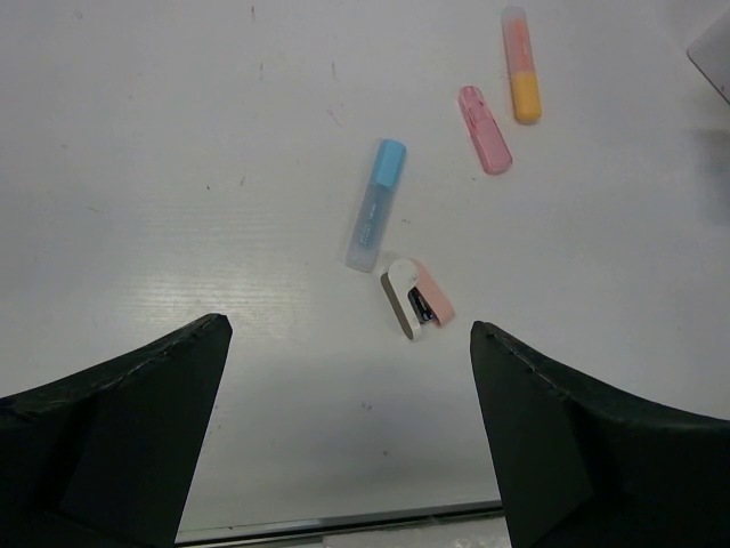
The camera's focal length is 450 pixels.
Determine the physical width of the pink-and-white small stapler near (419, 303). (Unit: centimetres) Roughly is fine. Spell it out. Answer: four centimetres
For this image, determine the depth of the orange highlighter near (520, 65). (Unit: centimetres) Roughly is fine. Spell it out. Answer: forty-two centimetres
